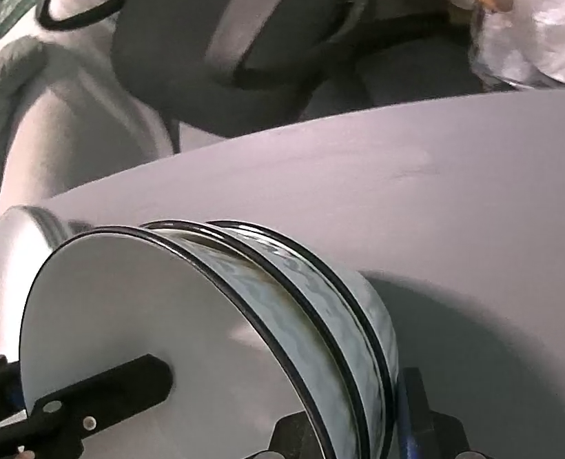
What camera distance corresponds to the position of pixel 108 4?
66.5cm

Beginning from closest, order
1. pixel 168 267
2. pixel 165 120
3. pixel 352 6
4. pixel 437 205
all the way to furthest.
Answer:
1. pixel 168 267
2. pixel 437 205
3. pixel 352 6
4. pixel 165 120

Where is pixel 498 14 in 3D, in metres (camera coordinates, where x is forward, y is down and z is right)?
(0.518, -0.334, 0.302)

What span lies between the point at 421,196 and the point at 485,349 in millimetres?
75

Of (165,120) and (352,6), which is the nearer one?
(352,6)

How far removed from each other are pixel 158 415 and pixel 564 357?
0.168 m

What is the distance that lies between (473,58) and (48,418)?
674mm

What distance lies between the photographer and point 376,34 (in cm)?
79.9

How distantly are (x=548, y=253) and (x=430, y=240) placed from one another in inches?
2.10

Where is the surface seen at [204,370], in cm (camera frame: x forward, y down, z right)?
(14.2, 4.8, -2.9)

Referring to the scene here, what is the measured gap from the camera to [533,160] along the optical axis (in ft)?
0.515

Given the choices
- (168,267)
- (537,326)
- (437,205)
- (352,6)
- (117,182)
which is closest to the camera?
(168,267)

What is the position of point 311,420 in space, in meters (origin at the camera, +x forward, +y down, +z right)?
(0.074, 0.036, 0.005)

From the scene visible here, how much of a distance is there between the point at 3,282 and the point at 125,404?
0.296 meters

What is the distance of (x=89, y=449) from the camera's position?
12.5cm

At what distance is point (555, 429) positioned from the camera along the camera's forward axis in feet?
0.469

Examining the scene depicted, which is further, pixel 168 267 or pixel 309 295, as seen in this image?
pixel 168 267

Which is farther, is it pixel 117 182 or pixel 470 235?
pixel 117 182

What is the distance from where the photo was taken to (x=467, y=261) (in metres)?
0.171

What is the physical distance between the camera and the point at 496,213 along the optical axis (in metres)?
0.165

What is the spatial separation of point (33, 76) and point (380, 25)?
2.667 ft

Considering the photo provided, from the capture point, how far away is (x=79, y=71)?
0.936m

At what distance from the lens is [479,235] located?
0.168 metres
